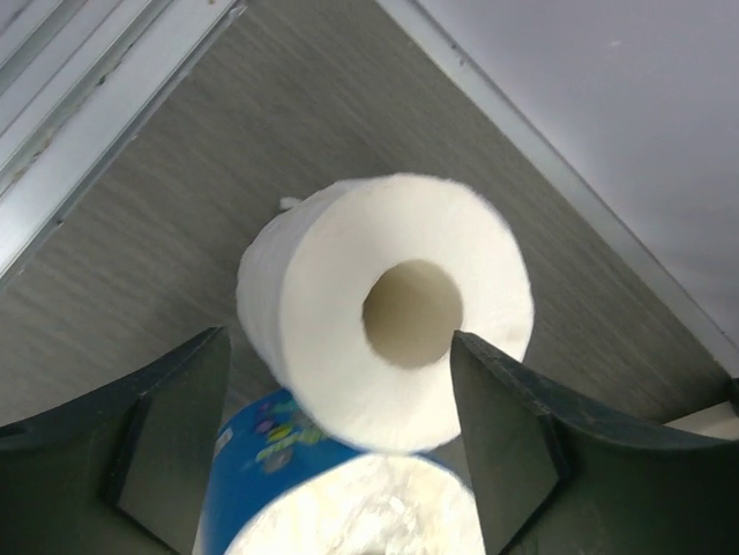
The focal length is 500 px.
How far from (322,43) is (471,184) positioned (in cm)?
11.8

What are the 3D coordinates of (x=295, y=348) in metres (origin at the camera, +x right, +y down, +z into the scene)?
(-0.025, 0.024, 0.165)

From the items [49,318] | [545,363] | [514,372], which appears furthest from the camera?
[545,363]

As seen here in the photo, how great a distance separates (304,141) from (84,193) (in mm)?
112

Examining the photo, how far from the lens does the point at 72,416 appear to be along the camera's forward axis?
0.079 m

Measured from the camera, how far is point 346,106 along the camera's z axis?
273 millimetres

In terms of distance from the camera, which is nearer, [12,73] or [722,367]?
[12,73]

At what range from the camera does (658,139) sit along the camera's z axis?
28.6 cm

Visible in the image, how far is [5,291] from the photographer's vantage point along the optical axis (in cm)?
22.0

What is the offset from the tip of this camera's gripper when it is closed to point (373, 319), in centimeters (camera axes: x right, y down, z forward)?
(1.1, -0.3, 3.8)

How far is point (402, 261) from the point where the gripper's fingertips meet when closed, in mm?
44

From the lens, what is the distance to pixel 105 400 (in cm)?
8.8

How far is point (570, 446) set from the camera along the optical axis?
7.3cm

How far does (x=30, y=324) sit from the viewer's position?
22.4 centimetres

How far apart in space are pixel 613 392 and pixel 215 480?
28.1 centimetres

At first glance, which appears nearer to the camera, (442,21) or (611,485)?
(611,485)

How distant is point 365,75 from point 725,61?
16.9 centimetres

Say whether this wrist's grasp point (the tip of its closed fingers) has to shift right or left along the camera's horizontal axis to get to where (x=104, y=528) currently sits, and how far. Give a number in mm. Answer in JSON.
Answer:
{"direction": "left", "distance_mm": 28}

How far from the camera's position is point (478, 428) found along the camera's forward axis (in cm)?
11.9

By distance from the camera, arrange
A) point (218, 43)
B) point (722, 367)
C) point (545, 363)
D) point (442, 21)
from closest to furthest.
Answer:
point (218, 43), point (442, 21), point (545, 363), point (722, 367)

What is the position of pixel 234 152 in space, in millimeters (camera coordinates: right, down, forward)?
(-69, -64, 253)

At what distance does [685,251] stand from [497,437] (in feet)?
1.053

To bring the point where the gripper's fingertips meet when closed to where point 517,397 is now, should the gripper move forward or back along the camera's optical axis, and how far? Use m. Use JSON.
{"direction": "back", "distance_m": 0.055}

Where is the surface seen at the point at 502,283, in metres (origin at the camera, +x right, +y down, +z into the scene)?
(0.051, 0.002, 0.193)

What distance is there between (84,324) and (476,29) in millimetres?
267

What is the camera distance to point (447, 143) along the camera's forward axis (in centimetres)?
29.7

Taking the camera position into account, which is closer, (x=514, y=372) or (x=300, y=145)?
(x=514, y=372)
